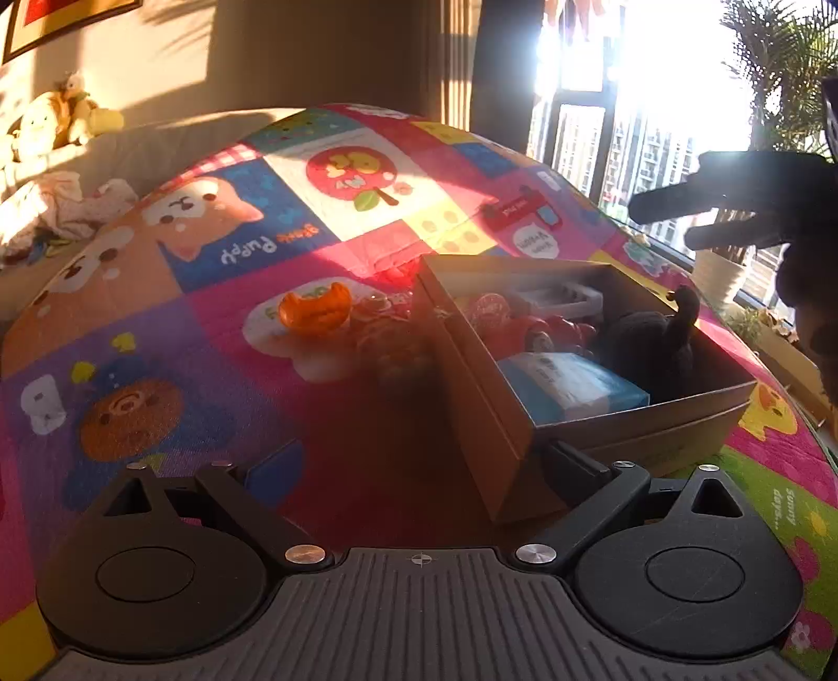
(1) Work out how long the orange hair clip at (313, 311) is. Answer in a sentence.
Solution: That's around 6.0 centimeters.
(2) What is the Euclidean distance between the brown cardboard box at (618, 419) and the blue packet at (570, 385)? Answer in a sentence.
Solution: I get 5.0 centimeters.
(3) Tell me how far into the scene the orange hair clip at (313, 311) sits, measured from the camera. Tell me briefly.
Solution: Around 30.0 centimeters.
